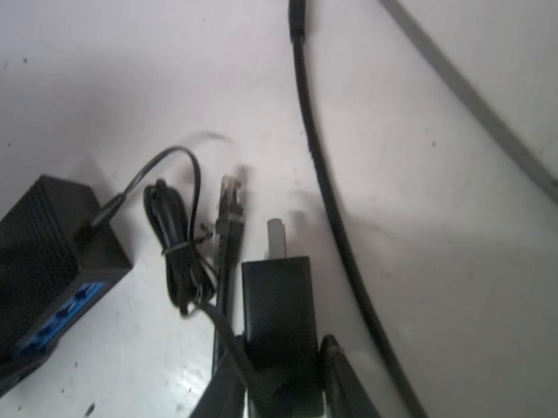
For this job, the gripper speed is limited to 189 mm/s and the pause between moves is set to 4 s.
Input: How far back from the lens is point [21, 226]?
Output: Close to 0.141 m.
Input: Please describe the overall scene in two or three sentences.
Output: Several cables lie on a pale surface marked with small dark specks, including a bundled black cord and a cable ending in a clear-tipped plug. A black box with blue ports is partly visible at the left edge. Dark gripper parts appear at the bottom, near a black rectangular object with a light-coloured tip.
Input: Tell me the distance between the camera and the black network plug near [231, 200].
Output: About 0.130 m from the camera.
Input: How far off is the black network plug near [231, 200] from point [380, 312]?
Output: The distance is about 0.087 m.
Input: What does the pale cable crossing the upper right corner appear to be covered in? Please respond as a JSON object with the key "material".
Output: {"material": "plastic"}
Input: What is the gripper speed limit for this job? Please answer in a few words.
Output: 189 mm/s
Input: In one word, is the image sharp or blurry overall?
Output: Blurry
